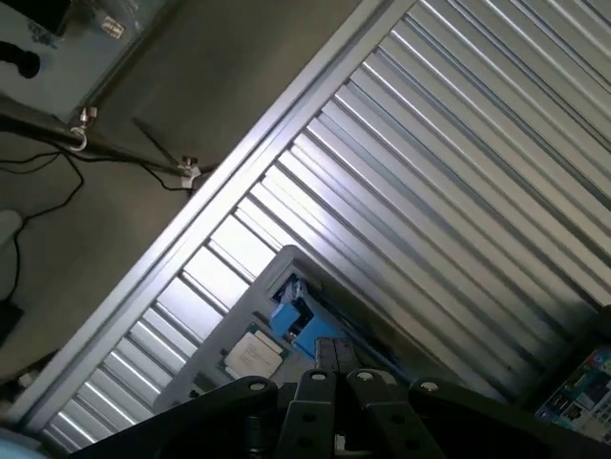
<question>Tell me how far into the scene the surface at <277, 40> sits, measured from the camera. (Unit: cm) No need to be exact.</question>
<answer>115 centimeters</answer>
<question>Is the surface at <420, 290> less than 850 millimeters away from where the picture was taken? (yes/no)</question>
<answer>yes</answer>
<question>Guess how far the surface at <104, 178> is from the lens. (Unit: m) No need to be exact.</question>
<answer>1.19 meters</answer>
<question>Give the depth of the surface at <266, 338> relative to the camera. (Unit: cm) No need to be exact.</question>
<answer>34 centimeters</answer>
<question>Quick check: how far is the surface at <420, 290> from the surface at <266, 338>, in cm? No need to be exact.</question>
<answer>15 centimeters</answer>
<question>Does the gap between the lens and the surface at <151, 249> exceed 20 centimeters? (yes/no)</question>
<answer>yes</answer>
